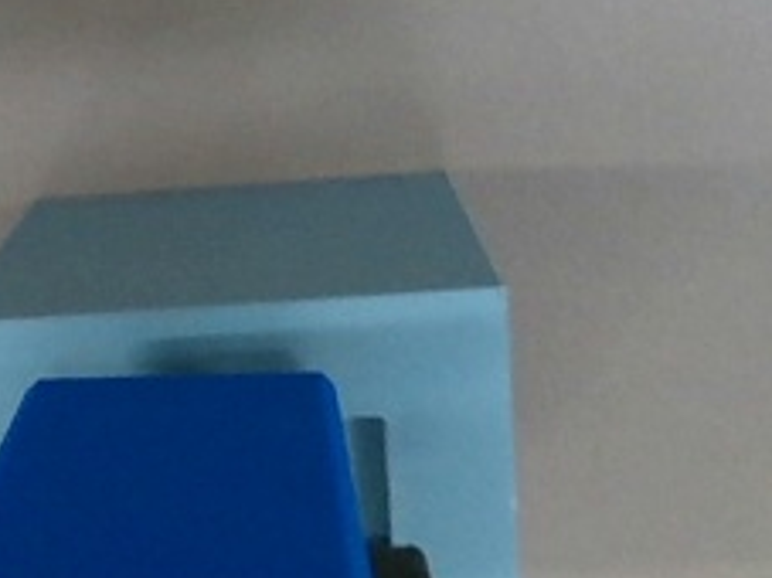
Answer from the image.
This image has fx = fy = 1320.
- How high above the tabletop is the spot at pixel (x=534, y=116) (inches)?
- 0.0 inches
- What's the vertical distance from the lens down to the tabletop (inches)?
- 10.9 inches
